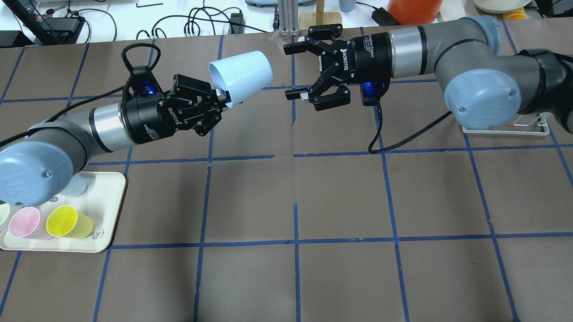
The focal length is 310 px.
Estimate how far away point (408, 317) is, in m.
0.705
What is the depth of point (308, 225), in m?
0.800
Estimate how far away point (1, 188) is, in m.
0.372
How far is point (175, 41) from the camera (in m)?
1.091
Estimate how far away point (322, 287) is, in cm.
73.9
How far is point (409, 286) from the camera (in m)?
0.729
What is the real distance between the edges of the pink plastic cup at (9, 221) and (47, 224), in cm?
10.0
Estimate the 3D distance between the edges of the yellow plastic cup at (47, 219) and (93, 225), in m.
0.100
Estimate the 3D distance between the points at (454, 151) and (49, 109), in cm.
123.3
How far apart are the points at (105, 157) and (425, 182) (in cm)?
90.3
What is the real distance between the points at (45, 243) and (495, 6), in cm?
161.2
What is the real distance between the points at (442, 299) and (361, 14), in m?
1.014
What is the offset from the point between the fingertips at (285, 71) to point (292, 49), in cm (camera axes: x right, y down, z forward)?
1.1, -4.3, 1.1
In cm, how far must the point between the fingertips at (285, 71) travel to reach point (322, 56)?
6.6
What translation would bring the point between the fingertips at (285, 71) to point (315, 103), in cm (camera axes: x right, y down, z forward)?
4.8, 6.2, -3.9
